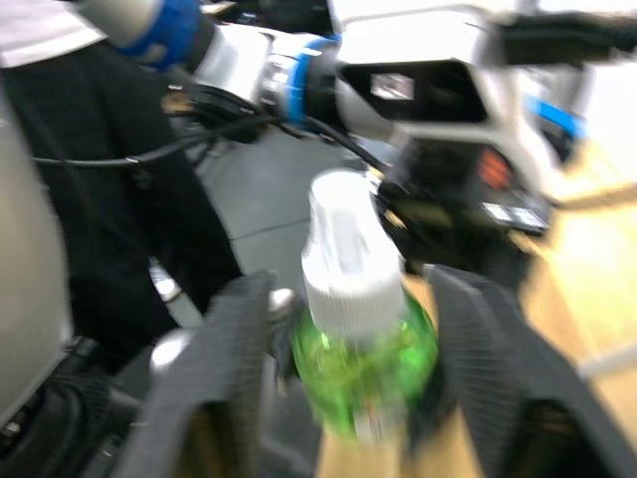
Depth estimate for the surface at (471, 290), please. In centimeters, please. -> 7.9
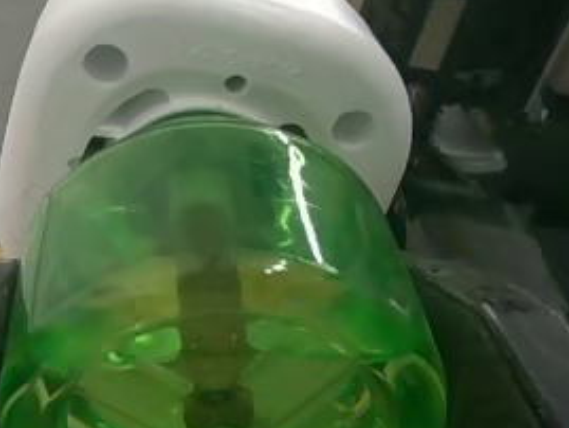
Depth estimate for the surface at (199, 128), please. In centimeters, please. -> 9.1
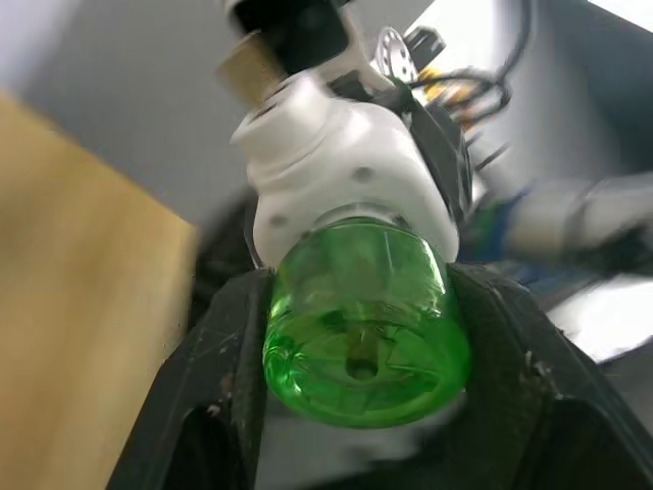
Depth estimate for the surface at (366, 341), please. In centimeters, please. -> 7.7
